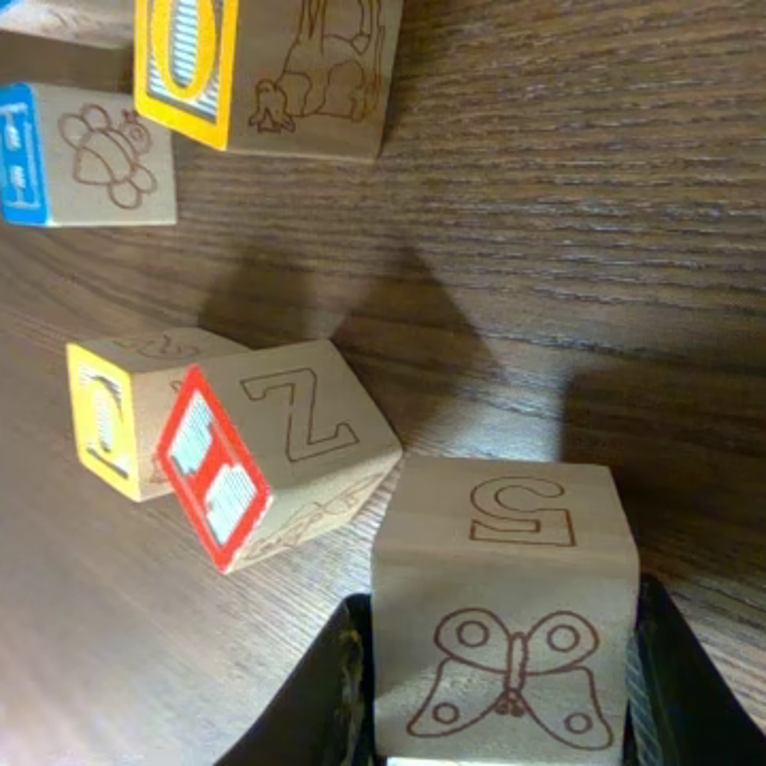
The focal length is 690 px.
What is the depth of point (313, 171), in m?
0.137
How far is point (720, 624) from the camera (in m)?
0.098
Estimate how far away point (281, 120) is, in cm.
10.6
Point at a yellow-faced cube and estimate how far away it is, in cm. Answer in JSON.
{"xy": [126, 371], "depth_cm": 14.0}
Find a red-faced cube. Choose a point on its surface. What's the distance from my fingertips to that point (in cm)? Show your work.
Where the fingertips would meet: at (481, 628), depth ≈ 9.5 cm
Red-faced cube: at (281, 447), depth ≈ 11.9 cm
Ahead = object depth − fingertip depth = 11.9 − 9.5 = 2.4 cm
Right of the fingertips ≈ -3.5 cm
Down from the fingertips ≈ -2.3 cm
Total distance = √(ahead² + right² + down²) = √(2.4² + (-3.5)² + (-2.3)²) = 4.8 cm
